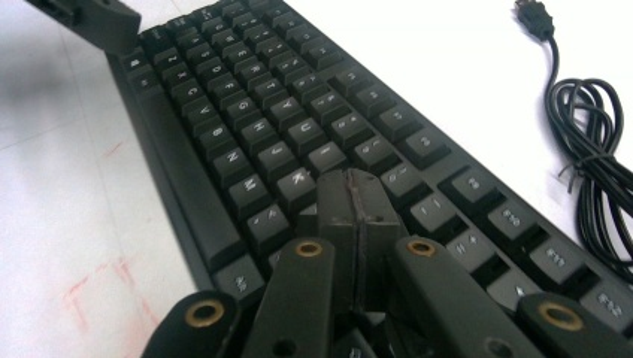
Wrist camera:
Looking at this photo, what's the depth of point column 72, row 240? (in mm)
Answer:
around 154 mm
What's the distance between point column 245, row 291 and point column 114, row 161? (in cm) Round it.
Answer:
around 12 cm
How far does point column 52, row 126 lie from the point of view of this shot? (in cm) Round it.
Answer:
around 20 cm
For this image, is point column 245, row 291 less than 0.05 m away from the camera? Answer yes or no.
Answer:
no
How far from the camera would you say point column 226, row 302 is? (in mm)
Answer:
around 58 mm
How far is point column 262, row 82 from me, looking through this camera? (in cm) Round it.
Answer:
around 18 cm
